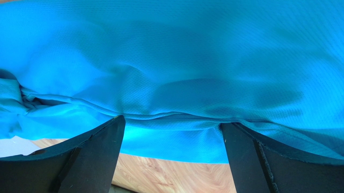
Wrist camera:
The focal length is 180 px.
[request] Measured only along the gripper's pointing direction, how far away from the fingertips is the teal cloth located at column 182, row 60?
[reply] Approximately 1.3 centimeters.
